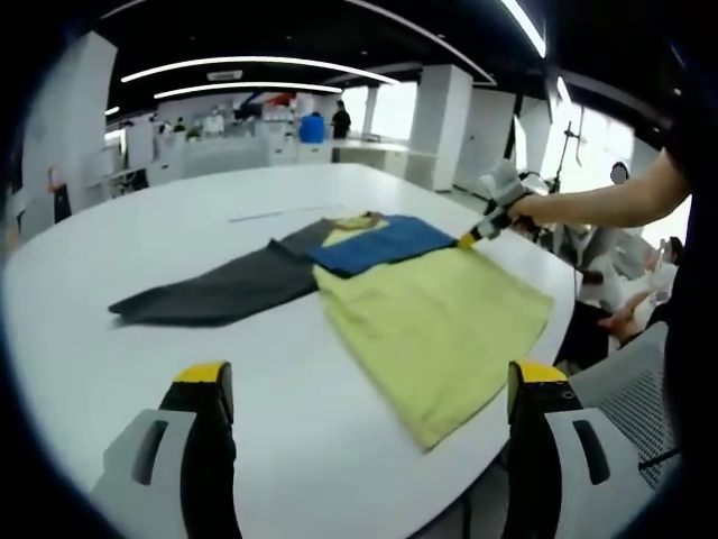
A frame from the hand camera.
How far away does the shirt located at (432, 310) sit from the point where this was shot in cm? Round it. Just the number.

30

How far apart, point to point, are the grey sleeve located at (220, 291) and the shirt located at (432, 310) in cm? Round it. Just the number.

28

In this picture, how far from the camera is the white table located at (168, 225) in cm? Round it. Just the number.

40

